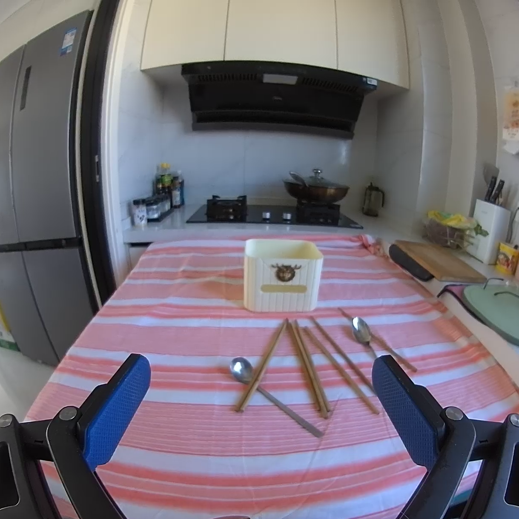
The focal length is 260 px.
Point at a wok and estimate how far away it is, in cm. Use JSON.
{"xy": [316, 189], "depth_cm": 107.2}
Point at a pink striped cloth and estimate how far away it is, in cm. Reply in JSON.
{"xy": [190, 460], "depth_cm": 25.3}
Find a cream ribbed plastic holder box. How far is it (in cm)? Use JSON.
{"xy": [282, 271], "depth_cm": 52.2}
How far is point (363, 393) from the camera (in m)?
0.355
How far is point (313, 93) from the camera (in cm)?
105.1
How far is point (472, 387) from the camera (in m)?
0.334
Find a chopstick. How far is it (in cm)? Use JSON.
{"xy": [256, 379], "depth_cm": 38.7}
